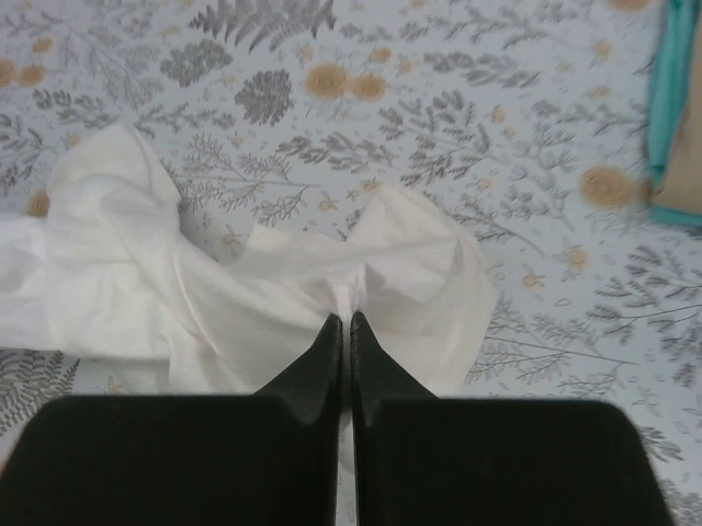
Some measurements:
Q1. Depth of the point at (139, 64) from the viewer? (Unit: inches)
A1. 17.2 in, roughly.

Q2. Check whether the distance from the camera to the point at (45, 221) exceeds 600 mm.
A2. No.

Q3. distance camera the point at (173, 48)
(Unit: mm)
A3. Its depth is about 438 mm.

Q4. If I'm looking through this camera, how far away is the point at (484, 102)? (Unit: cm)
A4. Somewhere near 38.2 cm.

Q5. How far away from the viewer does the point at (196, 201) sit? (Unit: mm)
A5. That's 385 mm.

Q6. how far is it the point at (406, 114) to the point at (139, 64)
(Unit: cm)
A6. roughly 28.1 cm

